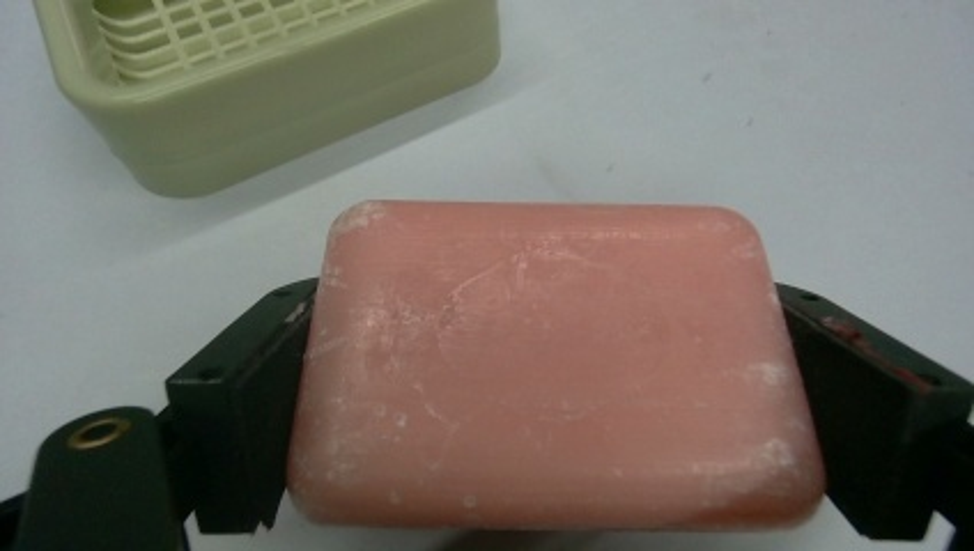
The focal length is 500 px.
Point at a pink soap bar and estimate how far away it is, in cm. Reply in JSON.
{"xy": [552, 382], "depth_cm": 6.9}
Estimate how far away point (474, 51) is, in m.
0.156
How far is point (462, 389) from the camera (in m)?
0.068
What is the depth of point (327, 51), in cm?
13.0
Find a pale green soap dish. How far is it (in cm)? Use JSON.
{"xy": [217, 86], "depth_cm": 12.2}
